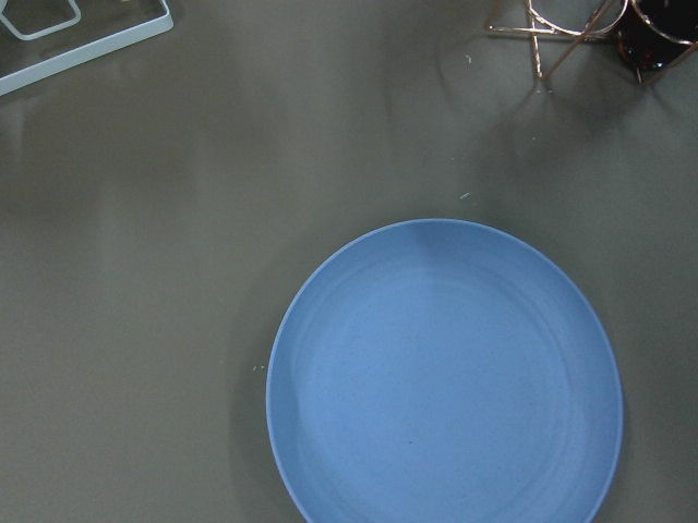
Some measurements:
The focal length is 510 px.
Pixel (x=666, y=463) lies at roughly 351 millimetres from the camera.
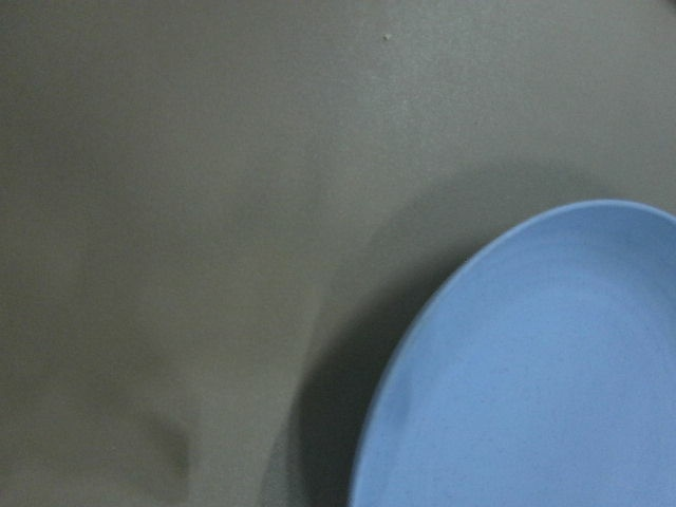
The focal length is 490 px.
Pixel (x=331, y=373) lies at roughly 175 millimetres from the camera.
